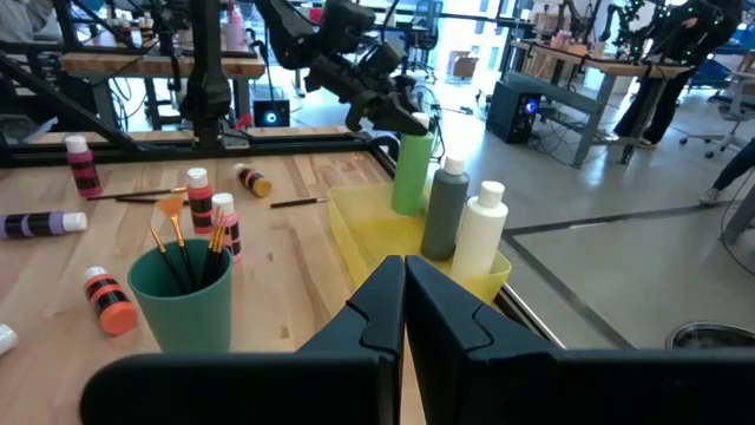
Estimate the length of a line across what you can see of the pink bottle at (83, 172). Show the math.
Actual size ~ 10.2 cm
Opposite edges: (74, 135), (90, 196)
Size in pixels = sqrt((90 - 74)**2 + (196 - 135)**2) = 63 px
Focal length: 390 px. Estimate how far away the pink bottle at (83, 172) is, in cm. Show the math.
Distance from the camera = focal length * actual size / size in pixels = 390 * 10.2 / 63 = 63.1 cm
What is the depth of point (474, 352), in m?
0.057
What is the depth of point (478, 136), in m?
3.670
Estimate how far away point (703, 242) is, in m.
2.345
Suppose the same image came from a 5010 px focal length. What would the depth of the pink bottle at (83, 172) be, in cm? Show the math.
Distance from the camera = focal length * actual size / size in pixels = 5010 * 10.2 / 63 = 811.1 cm
